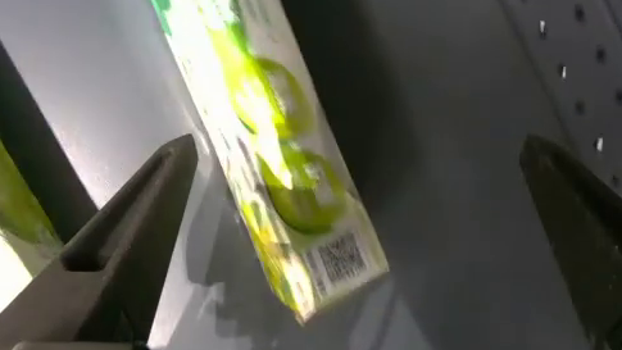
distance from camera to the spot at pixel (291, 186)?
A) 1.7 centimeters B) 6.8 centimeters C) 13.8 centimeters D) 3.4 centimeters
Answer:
C
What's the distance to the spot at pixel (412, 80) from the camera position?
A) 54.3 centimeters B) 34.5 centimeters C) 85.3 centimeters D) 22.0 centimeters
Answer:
D
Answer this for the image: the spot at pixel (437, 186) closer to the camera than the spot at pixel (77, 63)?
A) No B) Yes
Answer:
A
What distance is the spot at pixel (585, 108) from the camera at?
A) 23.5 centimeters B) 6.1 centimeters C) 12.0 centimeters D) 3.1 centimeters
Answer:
A
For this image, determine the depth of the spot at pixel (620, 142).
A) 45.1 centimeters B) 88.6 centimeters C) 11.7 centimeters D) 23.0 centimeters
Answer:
D
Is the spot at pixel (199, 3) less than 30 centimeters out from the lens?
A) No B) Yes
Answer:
B
